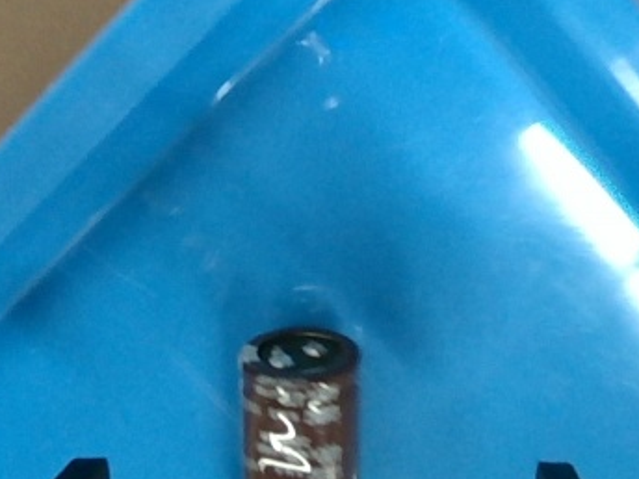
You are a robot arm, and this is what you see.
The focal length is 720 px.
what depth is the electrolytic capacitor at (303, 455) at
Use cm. 18.1 cm.
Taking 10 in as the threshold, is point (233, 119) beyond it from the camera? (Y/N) N.
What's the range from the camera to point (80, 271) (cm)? 19.1 cm.
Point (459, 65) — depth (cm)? 16.8 cm.
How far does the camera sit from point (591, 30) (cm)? 13.7 cm.
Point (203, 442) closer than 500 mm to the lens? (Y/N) Y.
